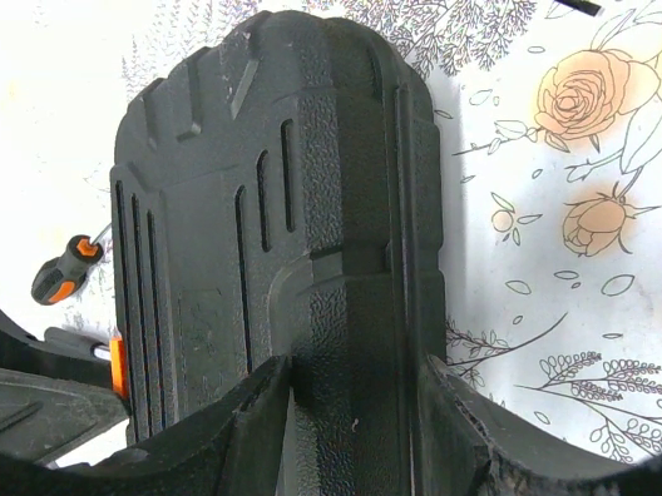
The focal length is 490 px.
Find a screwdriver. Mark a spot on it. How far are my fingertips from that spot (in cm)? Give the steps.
Where the fingertips would meet: at (354, 367), depth ~ 14.9 cm
Screwdriver: at (60, 276), depth ~ 38.5 cm
Forward = object depth - fingertip depth = 38.5 - 14.9 = 23.6 cm
Right of the fingertips ~ -23.3 cm
Down from the fingertips ~ -4.2 cm
Straight-line distance = sqrt(forward**2 + right**2 + down**2) = sqrt(23.6**2 + (-23.3)**2 + (-4.2)**2) = 33.4 cm
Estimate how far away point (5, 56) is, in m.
0.500
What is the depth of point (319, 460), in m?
0.140
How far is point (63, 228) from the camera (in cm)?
43.3
